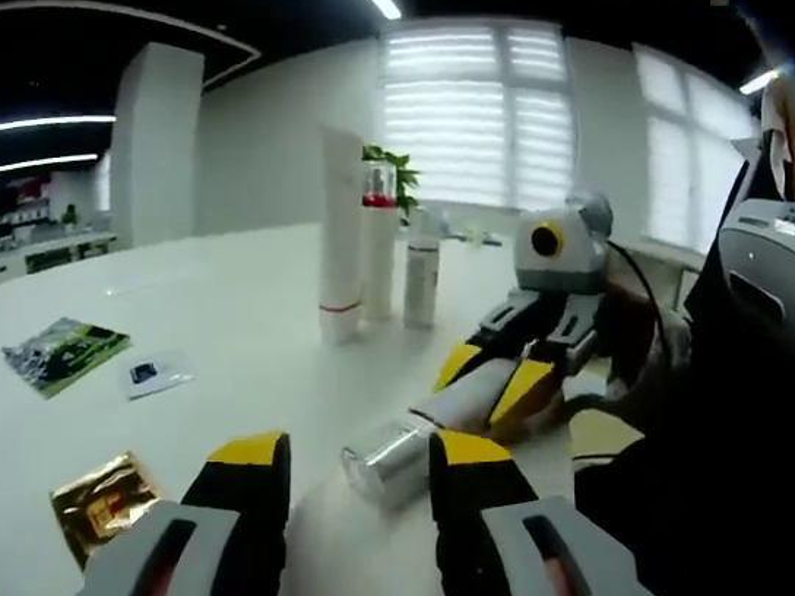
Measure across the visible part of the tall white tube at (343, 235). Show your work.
Actual span: about 3.3 cm
Edge pixels: (321, 235), (359, 235)
Span in pixels = 359 - 321 = 38 px
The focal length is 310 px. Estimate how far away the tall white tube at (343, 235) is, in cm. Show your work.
Distance = focal length * actual span / span in pixels = 310 * 3.3 / 38 = 26.9 cm
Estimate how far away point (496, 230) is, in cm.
223.7
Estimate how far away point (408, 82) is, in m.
2.227
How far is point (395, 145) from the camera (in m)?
2.435
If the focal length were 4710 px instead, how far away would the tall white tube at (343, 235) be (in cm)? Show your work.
Distance = focal length * actual span / span in pixels = 4710 * 3.3 / 38 = 409.0 cm
